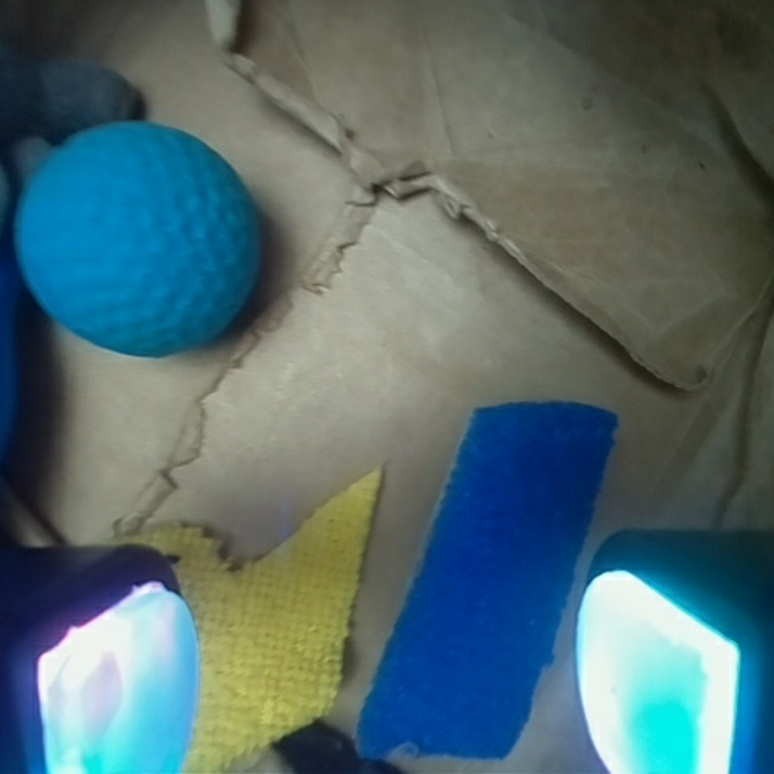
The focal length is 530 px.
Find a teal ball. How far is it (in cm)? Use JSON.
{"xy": [136, 239], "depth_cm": 7.9}
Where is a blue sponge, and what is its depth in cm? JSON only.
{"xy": [492, 574], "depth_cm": 9.2}
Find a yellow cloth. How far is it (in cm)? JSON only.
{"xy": [281, 631], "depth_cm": 10.5}
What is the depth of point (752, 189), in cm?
11.3
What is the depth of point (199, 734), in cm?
9.4
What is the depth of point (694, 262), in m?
0.109
